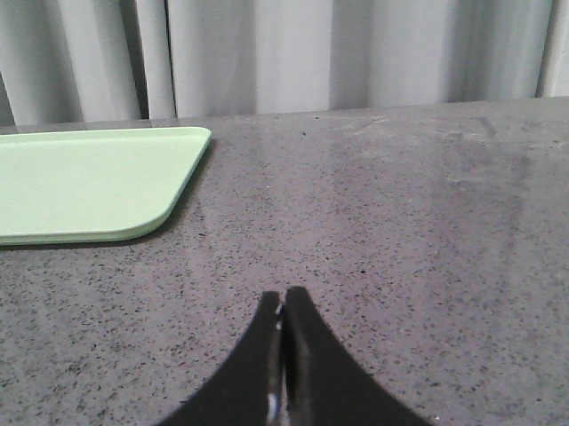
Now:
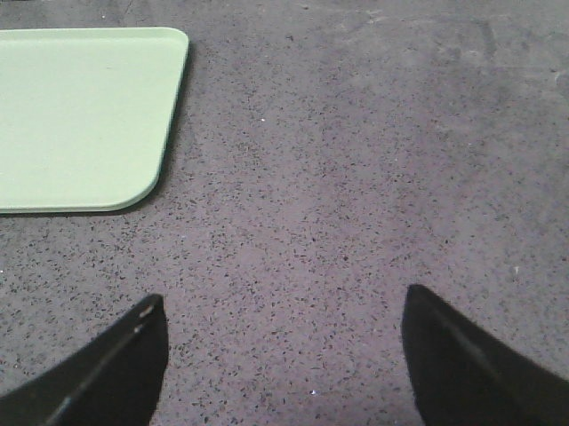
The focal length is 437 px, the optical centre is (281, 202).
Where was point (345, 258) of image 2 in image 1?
[362, 271]
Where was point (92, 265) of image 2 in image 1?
[89, 283]
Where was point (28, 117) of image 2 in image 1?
[55, 184]
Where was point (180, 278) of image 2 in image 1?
[181, 291]
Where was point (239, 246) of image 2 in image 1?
[247, 265]
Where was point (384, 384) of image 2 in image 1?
[418, 380]
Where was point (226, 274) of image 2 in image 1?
[231, 287]
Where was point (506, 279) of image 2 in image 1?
[549, 283]
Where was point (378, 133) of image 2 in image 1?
[389, 185]
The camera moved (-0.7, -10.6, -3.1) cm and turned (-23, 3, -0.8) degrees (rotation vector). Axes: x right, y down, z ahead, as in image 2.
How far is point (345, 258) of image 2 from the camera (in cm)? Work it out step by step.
Same point in image 1: (362, 271)
Lens distortion: small
Corrected for the turn = (362, 271) rotated by (23, -3, 0.8) degrees = (340, 94)
Shift in y = 94 - 258 = -164 px
Pixels from centre = 94 - 202 = -108 px
Depth = (focal length · move down - pixels from centre · move ahead) / shift = (437 · (-10.6) - (-108) · (-3.1)) / (-164) = (-4632.2 - 334.8) / (-164) = -4967 / (-164) = 30.3 cm
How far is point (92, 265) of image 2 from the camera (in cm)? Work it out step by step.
Same point in image 1: (89, 283)
Lens distortion: small
Corrected for the turn = (89, 283) rotated by (23, -3, 0.8) degrees = (59, 102)
Shift in y = 102 - 265 = -163 px
Pixels from centre = 102 - 202 = -100 px
Depth = (focal length · move down - pixels from centre · move ahead) / shift = (437 · (-10.6) - (-100) · (-3.1)) / (-163) = (-4632.2 - 310) / (-163) = -4942.2 / (-163) = 30.3 cm
